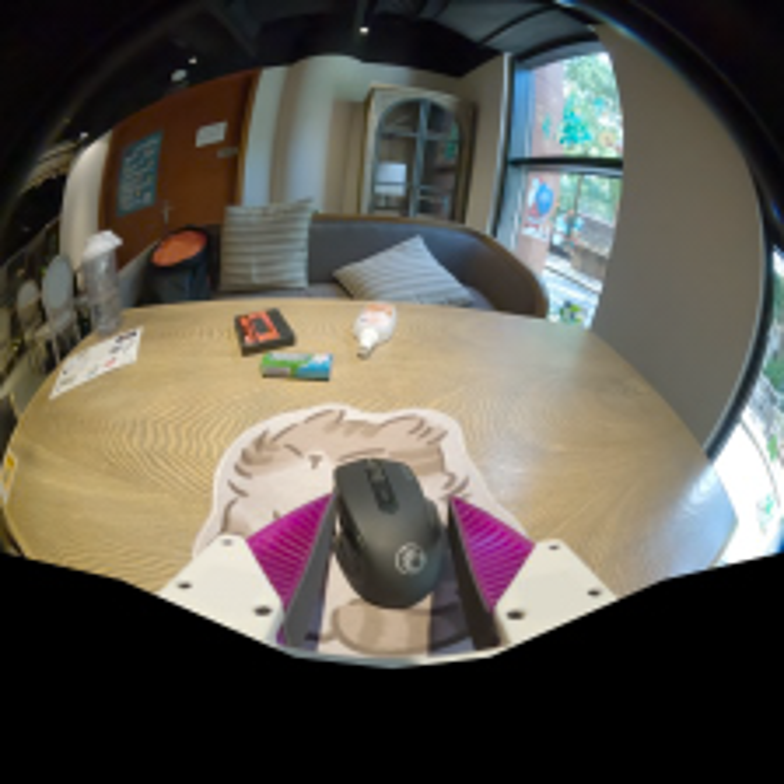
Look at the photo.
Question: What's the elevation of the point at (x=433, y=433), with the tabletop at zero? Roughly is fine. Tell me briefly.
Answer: It's 0 mm up.

